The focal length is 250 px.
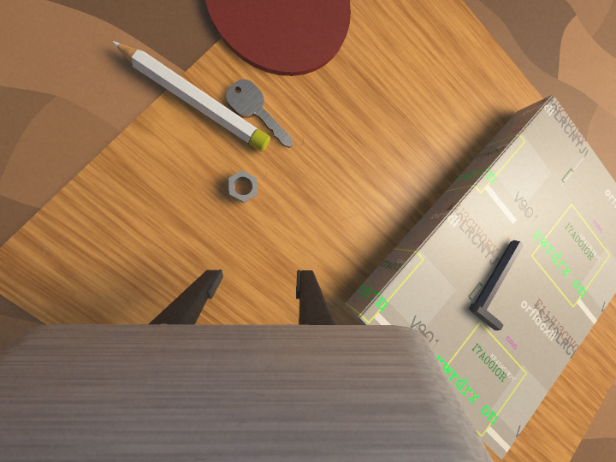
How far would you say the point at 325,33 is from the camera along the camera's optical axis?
0.539 ft

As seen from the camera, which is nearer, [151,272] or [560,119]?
[151,272]

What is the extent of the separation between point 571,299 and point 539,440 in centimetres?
12.2

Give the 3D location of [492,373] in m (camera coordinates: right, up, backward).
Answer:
(0.120, -0.092, -0.164)

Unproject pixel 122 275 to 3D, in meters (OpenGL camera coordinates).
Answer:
(-0.104, -0.025, -0.142)

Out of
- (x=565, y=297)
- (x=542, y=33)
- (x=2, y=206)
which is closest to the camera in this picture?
(x=2, y=206)

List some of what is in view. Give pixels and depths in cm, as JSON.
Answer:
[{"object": "coaster", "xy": [282, 32], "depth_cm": 15.8}, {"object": "pencil", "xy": [194, 97], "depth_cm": 14.2}, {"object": "hex key", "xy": [494, 285], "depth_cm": 15.7}, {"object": "nut", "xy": [239, 178], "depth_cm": 15.0}, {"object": "book", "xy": [543, 287], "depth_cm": 17.3}]

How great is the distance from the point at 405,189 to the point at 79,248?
0.203m

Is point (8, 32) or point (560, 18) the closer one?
point (8, 32)

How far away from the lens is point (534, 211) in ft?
0.565

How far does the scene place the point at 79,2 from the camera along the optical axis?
140 mm

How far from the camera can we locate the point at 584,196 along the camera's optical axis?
0.596ft

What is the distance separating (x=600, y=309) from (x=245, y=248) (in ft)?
0.845

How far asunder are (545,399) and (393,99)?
266 millimetres

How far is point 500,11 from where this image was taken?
0.200 m

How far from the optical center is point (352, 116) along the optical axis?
0.564 feet

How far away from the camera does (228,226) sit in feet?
0.507

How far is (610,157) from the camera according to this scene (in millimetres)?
223
